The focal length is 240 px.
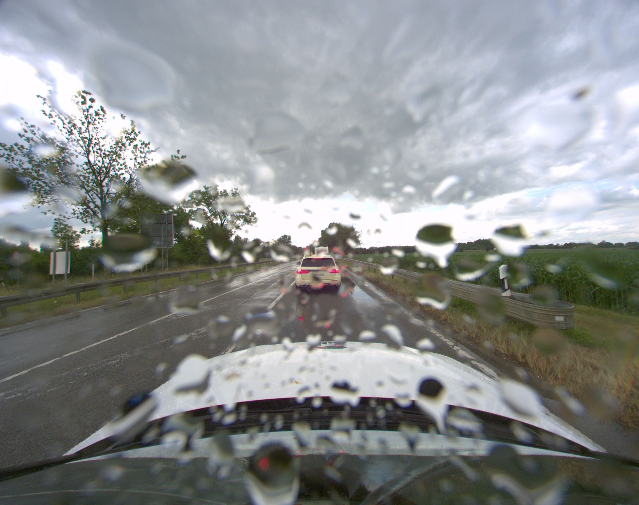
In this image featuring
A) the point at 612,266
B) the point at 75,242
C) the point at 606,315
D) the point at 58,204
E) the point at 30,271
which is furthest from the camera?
the point at 75,242

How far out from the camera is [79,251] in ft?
93.4

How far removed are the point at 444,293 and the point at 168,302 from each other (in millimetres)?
8820

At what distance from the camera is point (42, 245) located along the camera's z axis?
1001 inches

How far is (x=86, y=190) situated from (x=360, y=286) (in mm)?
18745

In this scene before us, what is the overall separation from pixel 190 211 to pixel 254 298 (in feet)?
83.3

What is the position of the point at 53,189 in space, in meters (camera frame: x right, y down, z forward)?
(-16.90, -3.81, 14.91)

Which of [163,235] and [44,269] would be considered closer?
[163,235]

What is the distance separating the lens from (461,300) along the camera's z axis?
622cm

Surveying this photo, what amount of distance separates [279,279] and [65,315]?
8914 millimetres

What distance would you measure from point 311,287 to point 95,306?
288 inches

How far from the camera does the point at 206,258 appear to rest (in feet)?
159

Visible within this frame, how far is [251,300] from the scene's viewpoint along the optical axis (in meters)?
7.76

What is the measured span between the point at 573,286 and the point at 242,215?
3248 cm

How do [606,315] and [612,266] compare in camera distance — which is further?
[612,266]

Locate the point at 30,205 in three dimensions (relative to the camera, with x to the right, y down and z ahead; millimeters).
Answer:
(-19448, -2988, 15861)

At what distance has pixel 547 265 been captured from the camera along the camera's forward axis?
11.7 metres

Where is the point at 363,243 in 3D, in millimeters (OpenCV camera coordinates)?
(11668, -2205, 69698)

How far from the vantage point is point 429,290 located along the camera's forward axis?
793 cm

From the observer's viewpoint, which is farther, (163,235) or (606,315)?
(163,235)

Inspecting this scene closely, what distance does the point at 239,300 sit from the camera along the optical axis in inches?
314

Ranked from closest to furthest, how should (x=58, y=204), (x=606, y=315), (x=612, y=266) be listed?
1. (x=606, y=315)
2. (x=612, y=266)
3. (x=58, y=204)

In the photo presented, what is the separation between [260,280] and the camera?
569 inches
